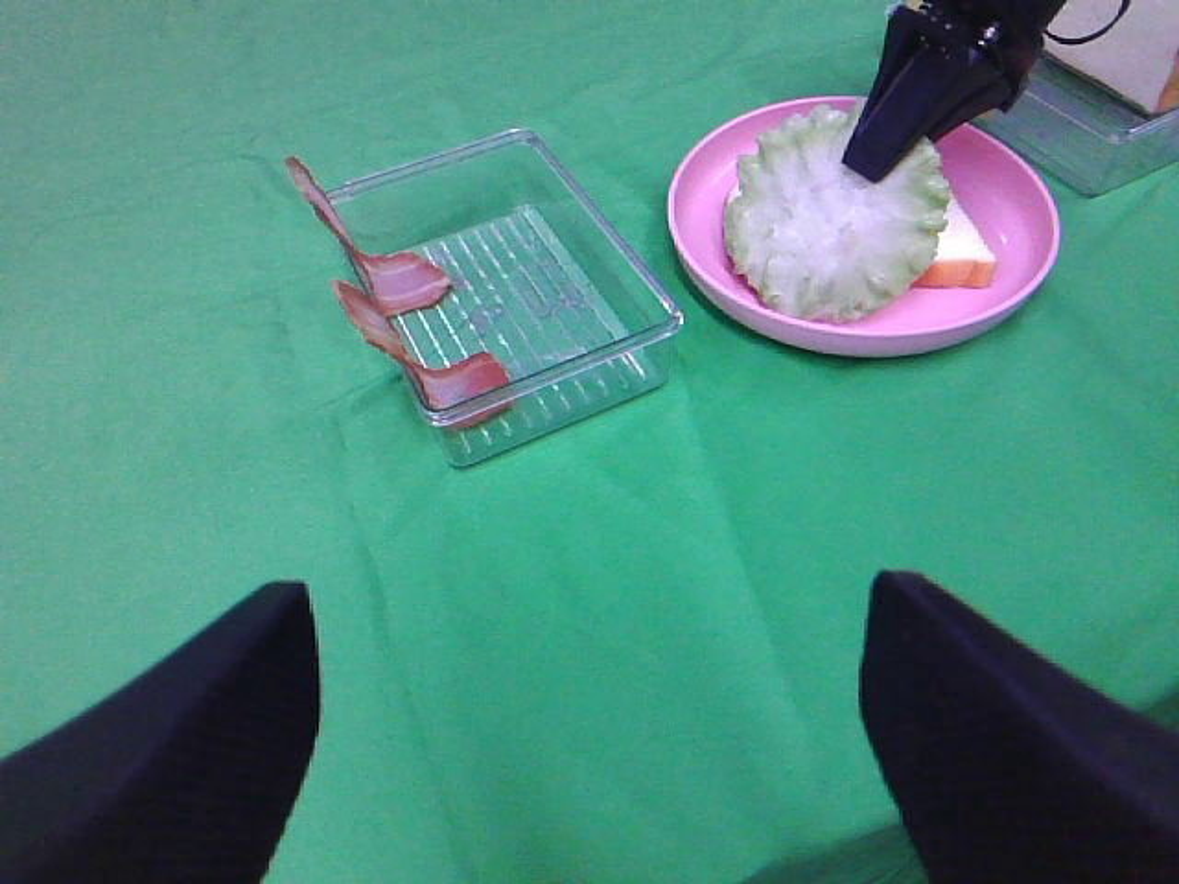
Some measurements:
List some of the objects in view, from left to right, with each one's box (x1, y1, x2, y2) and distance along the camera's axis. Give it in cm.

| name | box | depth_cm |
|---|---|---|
| pink ham slice | [286, 157, 451, 317] | 52.8 |
| clear plastic tray | [328, 129, 683, 466] | 50.0 |
| pink ham slice | [333, 280, 510, 429] | 47.6 |
| pink plate | [669, 96, 1059, 357] | 52.2 |
| bread slice | [914, 197, 997, 287] | 48.9 |
| clear plastic container | [978, 55, 1179, 195] | 54.1 |
| bread slice | [1159, 50, 1179, 112] | 58.8 |

